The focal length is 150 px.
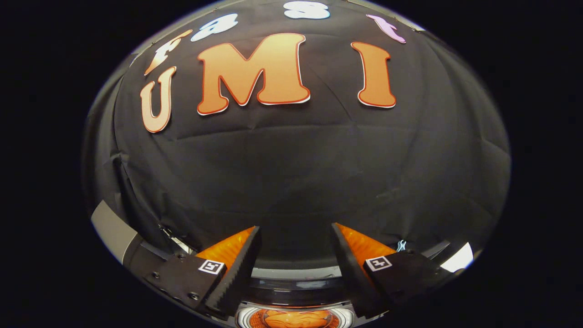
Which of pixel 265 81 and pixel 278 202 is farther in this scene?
pixel 278 202

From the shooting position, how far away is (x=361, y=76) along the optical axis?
36.7cm

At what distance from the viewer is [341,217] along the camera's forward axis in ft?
1.969

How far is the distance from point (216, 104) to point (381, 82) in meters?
0.589

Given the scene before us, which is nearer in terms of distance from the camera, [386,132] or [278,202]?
[386,132]

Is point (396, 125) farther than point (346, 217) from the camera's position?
No

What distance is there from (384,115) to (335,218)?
1.740ft

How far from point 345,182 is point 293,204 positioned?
224 mm

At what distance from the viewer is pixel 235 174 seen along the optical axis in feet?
1.672

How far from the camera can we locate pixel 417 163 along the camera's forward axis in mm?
499

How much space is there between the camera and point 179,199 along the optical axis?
0.572 m

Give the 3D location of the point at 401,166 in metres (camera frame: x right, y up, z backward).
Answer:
(0.447, -0.002, -0.505)

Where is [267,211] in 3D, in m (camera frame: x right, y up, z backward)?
(-0.119, -0.215, -0.578)

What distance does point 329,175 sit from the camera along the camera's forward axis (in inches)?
20.26

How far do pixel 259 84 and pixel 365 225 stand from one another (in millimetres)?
844

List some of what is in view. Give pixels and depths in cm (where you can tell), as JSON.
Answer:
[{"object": "dark glossy lid band", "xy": [296, 286]}, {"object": "black cloth wall", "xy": [291, 173], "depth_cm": 51.0}]

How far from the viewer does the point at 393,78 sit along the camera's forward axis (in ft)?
1.170

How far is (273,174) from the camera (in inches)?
20.11
